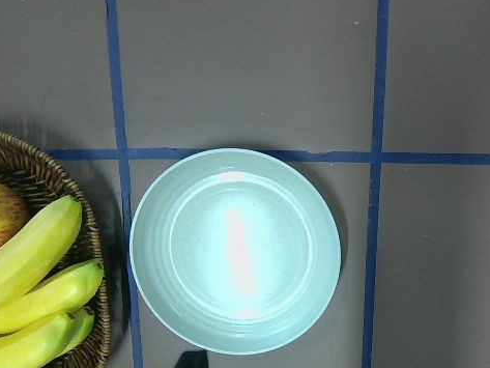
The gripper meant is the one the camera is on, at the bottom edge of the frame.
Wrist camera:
The arm brings its fingertips to the basket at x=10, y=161 by translating the gripper 304 millimeters left, 52 millimeters up and 298 millimeters forward.
The gap from the gripper tips to the plate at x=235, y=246 is around 324 millimeters.
